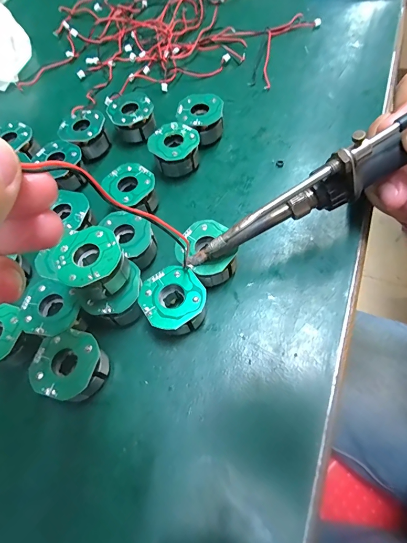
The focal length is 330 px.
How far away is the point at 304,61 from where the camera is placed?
26.1 centimetres

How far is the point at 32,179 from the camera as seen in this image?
84 millimetres

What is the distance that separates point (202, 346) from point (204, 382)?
0.017 metres

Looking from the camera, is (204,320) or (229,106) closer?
(204,320)

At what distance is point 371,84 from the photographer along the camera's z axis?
0.768 feet

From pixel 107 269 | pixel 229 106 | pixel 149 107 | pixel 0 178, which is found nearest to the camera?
pixel 0 178

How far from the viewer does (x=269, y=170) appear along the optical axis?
214 mm

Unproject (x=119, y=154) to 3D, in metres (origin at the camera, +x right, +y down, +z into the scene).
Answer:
(-0.061, -0.084, 0.236)

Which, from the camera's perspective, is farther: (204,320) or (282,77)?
(282,77)

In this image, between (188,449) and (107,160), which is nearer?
(188,449)

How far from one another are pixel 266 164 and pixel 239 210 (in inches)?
1.64

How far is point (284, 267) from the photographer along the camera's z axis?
0.594 ft

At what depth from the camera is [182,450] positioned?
146 mm

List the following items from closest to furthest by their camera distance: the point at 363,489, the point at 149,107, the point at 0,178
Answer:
the point at 0,178
the point at 149,107
the point at 363,489

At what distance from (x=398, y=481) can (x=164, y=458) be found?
0.297 meters

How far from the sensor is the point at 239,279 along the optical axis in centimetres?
18.1

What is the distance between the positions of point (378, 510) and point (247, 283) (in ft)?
1.169

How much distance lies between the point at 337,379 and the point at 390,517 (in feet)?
1.081

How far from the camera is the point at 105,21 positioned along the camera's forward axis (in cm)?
30.8

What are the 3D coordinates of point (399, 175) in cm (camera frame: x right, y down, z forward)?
(9.2, -4.5, 15.5)

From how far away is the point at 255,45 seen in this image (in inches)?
10.65

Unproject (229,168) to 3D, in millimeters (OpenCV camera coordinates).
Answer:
(18, -68, 218)

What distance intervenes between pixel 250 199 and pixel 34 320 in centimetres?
13.9
